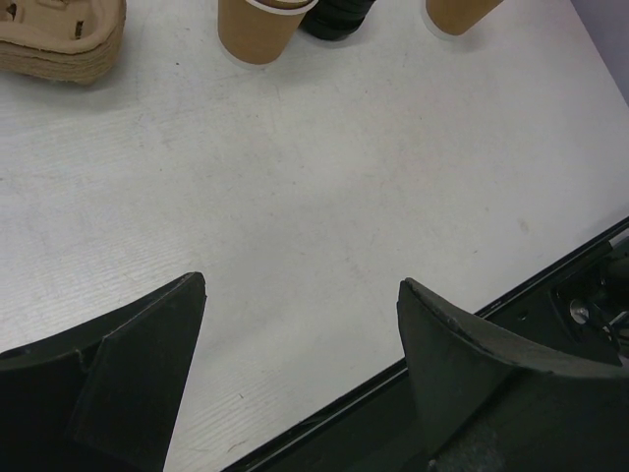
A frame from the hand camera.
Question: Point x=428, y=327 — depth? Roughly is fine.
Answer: 11 cm

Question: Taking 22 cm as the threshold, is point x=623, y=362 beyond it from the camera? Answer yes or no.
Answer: Yes

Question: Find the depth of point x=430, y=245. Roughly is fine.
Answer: 41 cm

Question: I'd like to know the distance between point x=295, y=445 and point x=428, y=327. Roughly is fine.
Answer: 26 cm

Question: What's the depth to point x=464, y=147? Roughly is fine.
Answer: 46 cm

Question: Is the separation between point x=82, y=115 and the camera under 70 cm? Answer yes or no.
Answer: Yes

